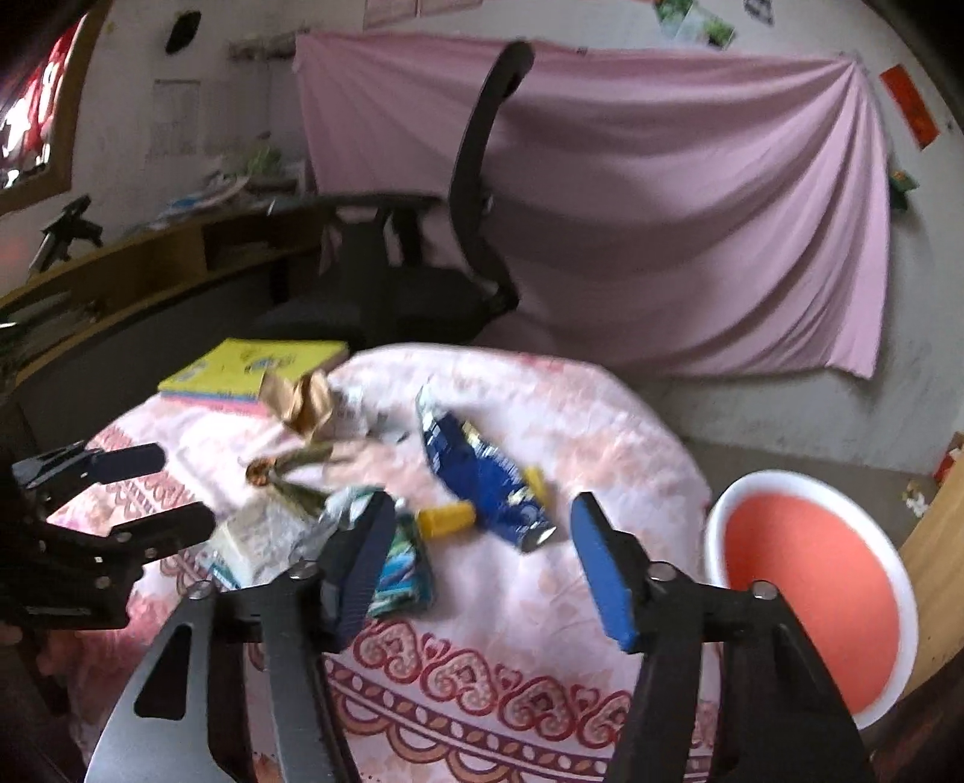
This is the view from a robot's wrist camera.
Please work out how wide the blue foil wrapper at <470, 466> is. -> 4.1 centimeters
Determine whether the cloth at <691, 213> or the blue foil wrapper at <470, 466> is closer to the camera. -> the blue foil wrapper
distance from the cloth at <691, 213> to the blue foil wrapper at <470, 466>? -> 92.5 centimeters
